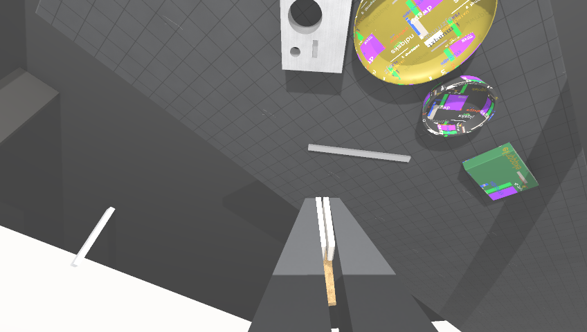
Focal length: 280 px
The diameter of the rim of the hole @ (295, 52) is 0.5 inches.
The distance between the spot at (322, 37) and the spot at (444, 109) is 8.3 inches.
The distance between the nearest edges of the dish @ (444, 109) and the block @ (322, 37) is 5.0 inches.
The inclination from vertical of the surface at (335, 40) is 90°.
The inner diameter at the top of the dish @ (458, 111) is 3.4 inches.
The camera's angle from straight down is 48°.
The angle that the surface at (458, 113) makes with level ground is 0°.
